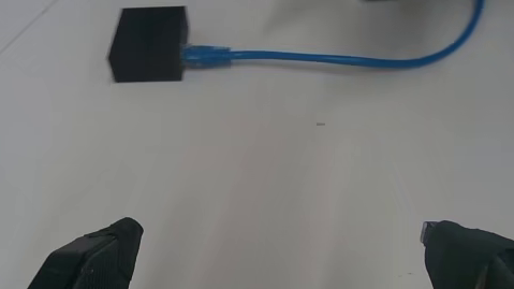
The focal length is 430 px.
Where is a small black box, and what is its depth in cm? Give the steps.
Position in the image: (151, 35)
Endpoints: (110, 45), (184, 43)
Size in pixels = √((184 - 110)² + (45 - 43)²) = 74 px
True size ≈ 4.5 cm
Distance = focal length × true size / size in pixels = 430 × 4.5 / 74 = 26.1 cm
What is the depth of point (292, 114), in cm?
23.7
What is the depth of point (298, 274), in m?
0.19
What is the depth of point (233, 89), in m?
0.25
